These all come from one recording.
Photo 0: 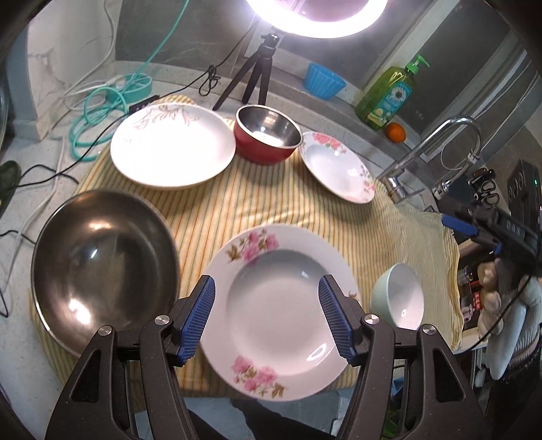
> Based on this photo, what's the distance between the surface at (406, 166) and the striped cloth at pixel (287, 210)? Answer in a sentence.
distance from the surface at (406, 166) to the striped cloth at pixel (287, 210) is roughly 33.9 centimeters
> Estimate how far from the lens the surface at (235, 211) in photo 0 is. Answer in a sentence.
By my estimate, the surface at (235, 211) in photo 0 is 26.3 centimeters from the camera.
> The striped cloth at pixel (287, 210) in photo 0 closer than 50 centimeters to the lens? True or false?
true
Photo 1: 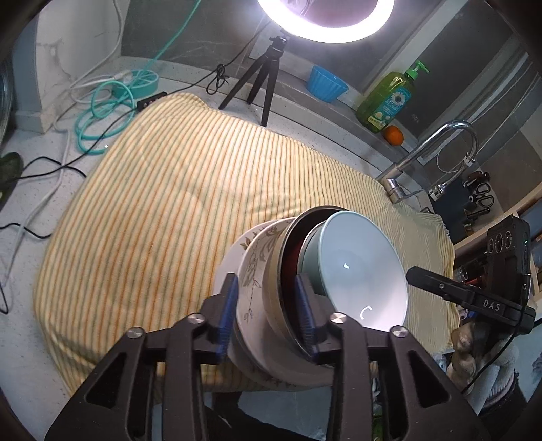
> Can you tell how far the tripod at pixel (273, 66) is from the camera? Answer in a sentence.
The depth at the tripod at pixel (273, 66) is 32.1 centimeters.
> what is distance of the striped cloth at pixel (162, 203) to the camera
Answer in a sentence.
The camera sees the striped cloth at pixel (162, 203) at a depth of 22.5 centimeters.
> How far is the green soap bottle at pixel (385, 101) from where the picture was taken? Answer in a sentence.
The green soap bottle at pixel (385, 101) has a depth from the camera of 42.7 centimeters.
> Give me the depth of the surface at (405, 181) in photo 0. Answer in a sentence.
The surface at (405, 181) in photo 0 is at a depth of 61.2 centimeters.
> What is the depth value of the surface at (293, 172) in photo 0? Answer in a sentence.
The range from the camera to the surface at (293, 172) in photo 0 is 34.3 centimeters.
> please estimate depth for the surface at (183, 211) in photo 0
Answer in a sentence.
From the lens, the surface at (183, 211) in photo 0 is about 23.6 centimeters away.
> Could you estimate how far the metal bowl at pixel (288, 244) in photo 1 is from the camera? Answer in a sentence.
Looking through the camera, the metal bowl at pixel (288, 244) in photo 1 is about 14.6 centimeters away.
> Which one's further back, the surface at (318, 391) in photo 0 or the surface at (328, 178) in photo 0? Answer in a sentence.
Checking the surface at (318, 391) in photo 0 against the surface at (328, 178) in photo 0, the farther from the camera turns out to be the surface at (328, 178) in photo 0.
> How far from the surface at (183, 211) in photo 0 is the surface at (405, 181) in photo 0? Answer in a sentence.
distance from the surface at (405, 181) in photo 0 to the surface at (183, 211) in photo 0 is roughly 71.8 centimeters
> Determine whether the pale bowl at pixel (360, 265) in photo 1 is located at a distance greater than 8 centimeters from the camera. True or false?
true
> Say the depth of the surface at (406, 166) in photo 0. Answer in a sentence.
The surface at (406, 166) in photo 0 appears at a camera distance of 40.0 centimeters.
